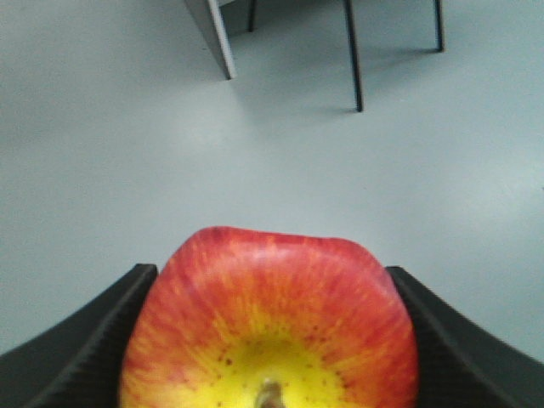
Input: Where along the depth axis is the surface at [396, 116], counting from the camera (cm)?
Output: 129 cm.
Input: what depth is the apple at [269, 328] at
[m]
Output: 0.10 m.
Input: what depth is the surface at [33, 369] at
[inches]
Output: 3 in.
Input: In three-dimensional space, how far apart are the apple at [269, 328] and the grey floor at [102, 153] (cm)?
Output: 135 cm.
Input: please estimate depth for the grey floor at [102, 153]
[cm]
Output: 132 cm.
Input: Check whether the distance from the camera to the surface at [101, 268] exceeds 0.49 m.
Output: Yep.
